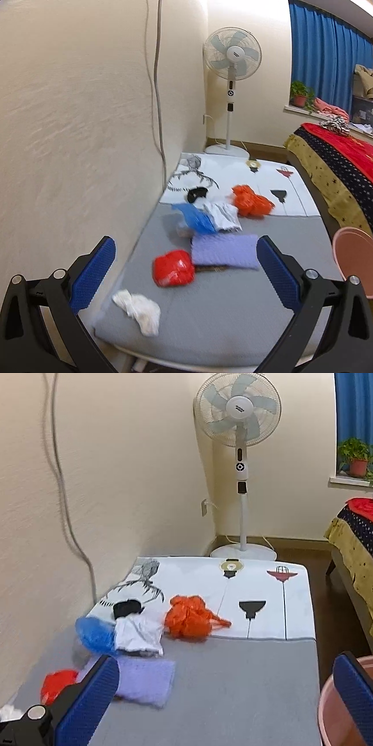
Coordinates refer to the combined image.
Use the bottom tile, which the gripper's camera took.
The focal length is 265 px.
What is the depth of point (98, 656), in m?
0.379
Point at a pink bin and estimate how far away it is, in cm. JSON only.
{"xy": [344, 723], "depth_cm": 44.3}
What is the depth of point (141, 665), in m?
0.376
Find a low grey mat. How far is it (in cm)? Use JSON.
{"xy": [225, 732], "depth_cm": 29.1}
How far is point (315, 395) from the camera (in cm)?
123.8
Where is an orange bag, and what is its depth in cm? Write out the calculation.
Location: (192, 623)
Opposite edges: (165, 614), (230, 623)
Apparent size = sqrt((230 - 165)^2 + (623 - 614)^2) = 66 px
Real size: about 11.9 cm
Depth = focal length * real size / apparent size = 265 * 11.9 / 66 = 47.8 cm
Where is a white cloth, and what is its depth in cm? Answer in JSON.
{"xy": [138, 635], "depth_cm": 42.9}
